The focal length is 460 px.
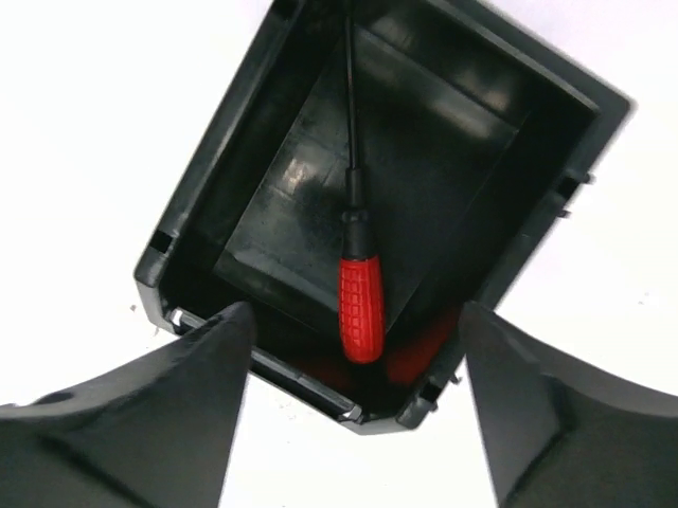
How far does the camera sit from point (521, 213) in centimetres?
16.3

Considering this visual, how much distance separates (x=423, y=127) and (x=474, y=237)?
6.2 centimetres

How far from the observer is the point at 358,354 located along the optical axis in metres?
0.228

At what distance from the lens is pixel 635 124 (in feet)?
0.720

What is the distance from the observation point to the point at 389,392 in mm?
201

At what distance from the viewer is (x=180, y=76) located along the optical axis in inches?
8.97

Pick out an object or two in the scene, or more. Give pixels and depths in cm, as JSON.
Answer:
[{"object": "screwdriver", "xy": [359, 302], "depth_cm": 22.2}, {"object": "bin", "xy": [220, 147], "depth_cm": 15.7}]

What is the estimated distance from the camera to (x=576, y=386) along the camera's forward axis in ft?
0.252

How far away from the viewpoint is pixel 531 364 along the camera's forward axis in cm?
8.9

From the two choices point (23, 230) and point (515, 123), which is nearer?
point (515, 123)

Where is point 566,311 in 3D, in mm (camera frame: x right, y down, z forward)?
(123, 31, 241)

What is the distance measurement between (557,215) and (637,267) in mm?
117

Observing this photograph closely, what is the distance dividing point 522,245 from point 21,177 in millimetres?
245

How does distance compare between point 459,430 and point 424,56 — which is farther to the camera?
point 459,430

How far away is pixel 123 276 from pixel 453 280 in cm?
17.3

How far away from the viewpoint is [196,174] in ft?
0.521

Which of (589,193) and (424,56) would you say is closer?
(424,56)

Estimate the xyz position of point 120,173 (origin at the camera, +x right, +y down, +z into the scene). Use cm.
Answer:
(-11.1, -4.1, 23.9)
